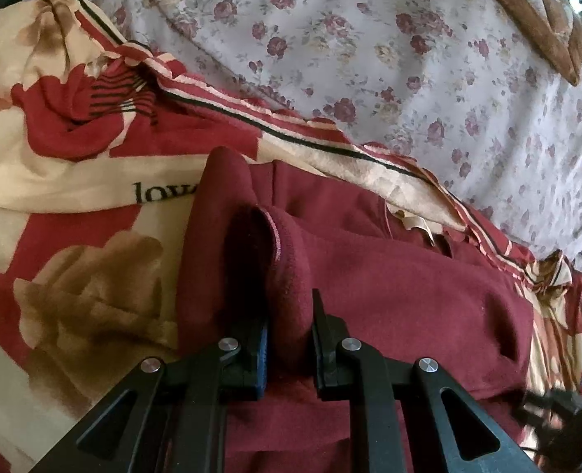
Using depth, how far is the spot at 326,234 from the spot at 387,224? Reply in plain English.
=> That's roughly 3.2 inches.
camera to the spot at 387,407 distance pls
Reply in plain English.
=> 2.0 inches from the camera.
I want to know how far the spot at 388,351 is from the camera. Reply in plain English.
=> Around 5.0 inches.
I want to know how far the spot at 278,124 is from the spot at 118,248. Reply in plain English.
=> The distance is about 7.1 inches.
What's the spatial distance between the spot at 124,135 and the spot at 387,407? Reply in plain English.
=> ~9.2 inches
